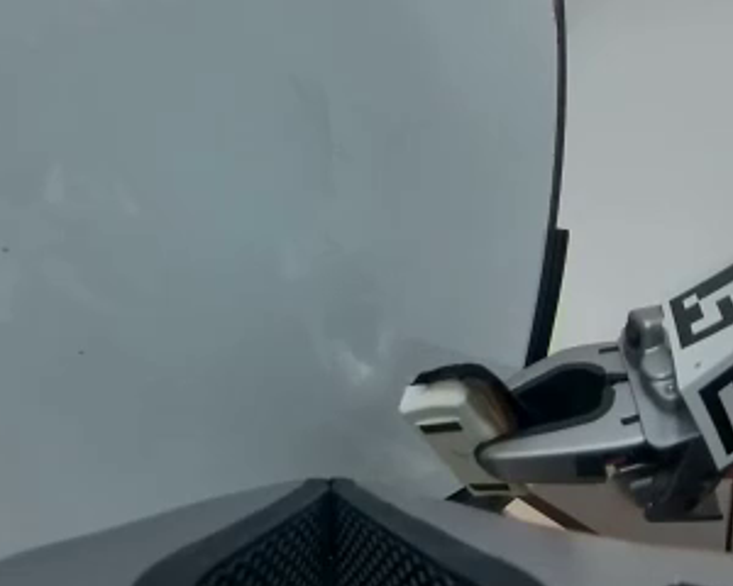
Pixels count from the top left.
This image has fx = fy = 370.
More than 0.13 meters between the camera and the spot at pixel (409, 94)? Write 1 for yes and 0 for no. 1
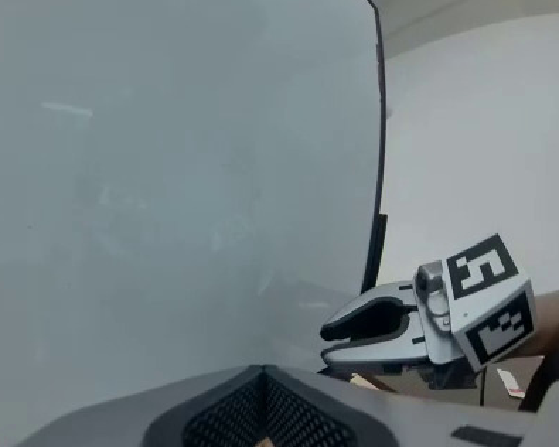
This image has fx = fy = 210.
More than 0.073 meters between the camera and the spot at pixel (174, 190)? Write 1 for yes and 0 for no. 1
